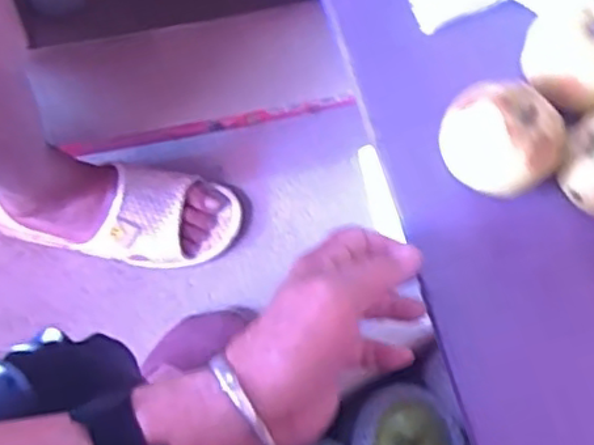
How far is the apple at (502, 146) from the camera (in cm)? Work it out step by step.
Opposite edges: (438, 138), (567, 138)
Real size ≈ 7.3 cm
Apparent size = 567 − 438 = 129 px
Focal length ≈ 750 px
Depth = focal length × real size / apparent size = 750 × 7.3 / 129 = 42.4 cm
